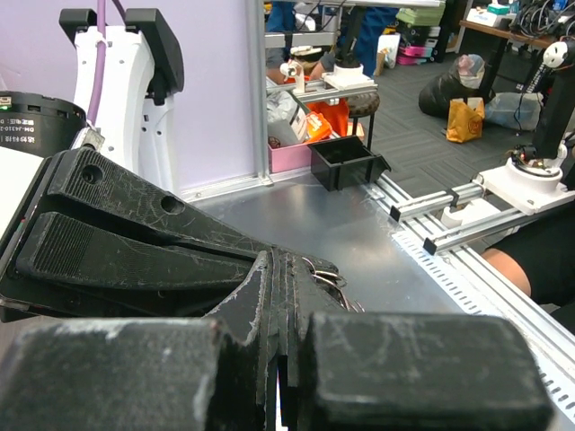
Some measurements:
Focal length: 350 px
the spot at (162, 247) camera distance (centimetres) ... 15
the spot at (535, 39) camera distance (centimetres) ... 205
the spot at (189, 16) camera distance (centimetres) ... 64
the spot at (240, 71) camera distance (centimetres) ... 74
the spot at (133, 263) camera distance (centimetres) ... 14
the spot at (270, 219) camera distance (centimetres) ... 77
